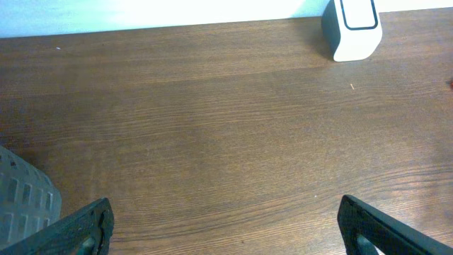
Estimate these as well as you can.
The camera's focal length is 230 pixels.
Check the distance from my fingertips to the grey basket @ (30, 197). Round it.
~28cm
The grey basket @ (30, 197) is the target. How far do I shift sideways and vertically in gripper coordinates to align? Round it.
22cm to the left, 11cm down
